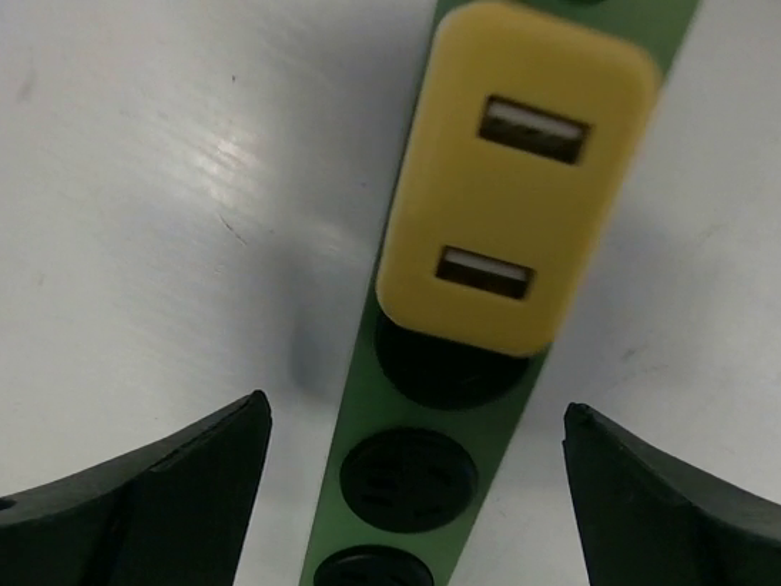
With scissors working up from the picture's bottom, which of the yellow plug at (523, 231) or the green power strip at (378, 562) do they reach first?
the green power strip
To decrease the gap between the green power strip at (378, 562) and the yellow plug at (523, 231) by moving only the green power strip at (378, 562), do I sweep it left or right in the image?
right
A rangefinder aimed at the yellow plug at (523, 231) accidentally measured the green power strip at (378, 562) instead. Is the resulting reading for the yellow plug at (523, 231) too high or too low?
too high
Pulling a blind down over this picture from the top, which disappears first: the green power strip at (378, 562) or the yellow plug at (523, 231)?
the yellow plug
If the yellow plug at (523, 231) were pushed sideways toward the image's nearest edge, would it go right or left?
right
